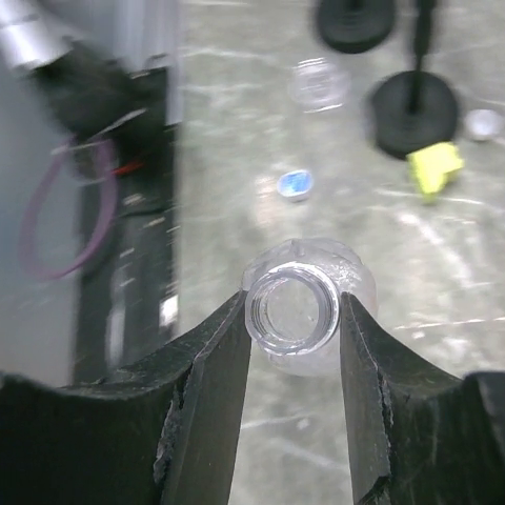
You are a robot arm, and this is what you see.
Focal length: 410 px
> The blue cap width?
~4.2 cm
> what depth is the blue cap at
~46.4 cm
